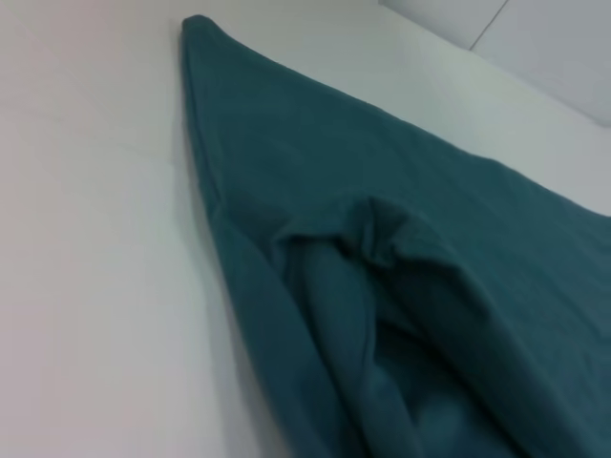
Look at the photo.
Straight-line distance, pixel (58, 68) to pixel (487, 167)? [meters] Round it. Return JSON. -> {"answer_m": 0.39}
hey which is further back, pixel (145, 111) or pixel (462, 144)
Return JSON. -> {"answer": "pixel (462, 144)"}
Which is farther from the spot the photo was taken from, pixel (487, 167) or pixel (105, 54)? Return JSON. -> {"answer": "pixel (487, 167)"}
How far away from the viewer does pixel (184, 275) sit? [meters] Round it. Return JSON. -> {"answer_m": 0.25}
